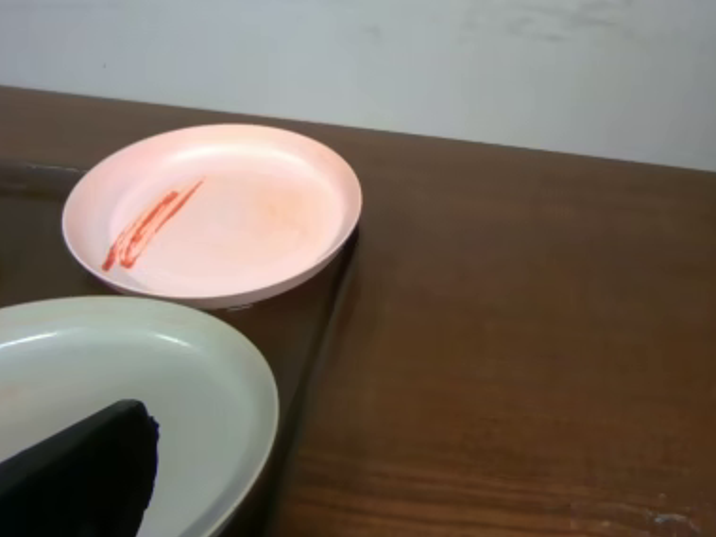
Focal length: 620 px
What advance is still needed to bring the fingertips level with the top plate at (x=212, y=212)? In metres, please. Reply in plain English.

The top plate at (x=212, y=212) lies ahead of the gripper tips, along the gripper axis, by 0.330 m.

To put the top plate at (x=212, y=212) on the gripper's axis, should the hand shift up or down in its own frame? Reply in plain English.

In the end effector's frame, pointing straight at the top plate at (x=212, y=212) requires the gripper to move down.

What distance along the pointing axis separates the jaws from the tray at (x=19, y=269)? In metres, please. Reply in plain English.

The tray at (x=19, y=269) lies ahead of the gripper tips, along the gripper axis, by 0.262 m.

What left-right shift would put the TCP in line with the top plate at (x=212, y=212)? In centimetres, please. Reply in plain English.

Measured sideways from the fingers, the position of the top plate at (x=212, y=212) is 17.0 cm left.

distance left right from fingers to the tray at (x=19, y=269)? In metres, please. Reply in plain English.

Lining my fingers up with the tray at (x=19, y=269) takes a sideways move of 0.272 m left.

